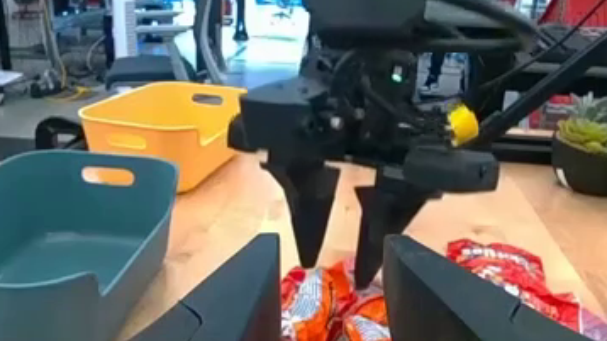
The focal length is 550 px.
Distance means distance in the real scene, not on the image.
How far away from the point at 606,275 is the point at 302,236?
0.278 meters

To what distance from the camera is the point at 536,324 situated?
68 mm

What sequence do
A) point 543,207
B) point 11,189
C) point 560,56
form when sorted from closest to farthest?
point 11,189
point 543,207
point 560,56

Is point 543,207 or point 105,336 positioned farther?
point 543,207

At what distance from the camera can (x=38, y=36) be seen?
13.604 ft

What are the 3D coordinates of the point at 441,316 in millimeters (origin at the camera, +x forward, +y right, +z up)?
(76, 19, -20)

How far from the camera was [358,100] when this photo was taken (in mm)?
310

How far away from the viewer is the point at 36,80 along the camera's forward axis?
3.803 meters

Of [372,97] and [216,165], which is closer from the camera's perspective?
[372,97]

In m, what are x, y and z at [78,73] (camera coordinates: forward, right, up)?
(4.074, -1.690, 0.726)

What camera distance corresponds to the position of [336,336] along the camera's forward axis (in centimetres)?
34.4

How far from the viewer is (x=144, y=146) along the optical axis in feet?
1.842

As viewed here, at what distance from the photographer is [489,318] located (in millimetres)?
70

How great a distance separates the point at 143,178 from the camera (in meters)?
0.465

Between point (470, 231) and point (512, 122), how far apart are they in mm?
258

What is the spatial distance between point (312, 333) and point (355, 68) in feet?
0.526

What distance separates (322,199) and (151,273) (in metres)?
0.144

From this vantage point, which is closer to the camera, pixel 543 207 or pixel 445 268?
pixel 445 268

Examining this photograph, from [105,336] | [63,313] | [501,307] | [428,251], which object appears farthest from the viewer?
[105,336]

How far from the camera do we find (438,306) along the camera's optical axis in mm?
77

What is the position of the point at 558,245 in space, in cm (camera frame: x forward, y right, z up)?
(52.4, 24.1, -7.0)

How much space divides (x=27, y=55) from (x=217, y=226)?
431.7cm

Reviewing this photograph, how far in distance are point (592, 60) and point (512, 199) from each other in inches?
8.83
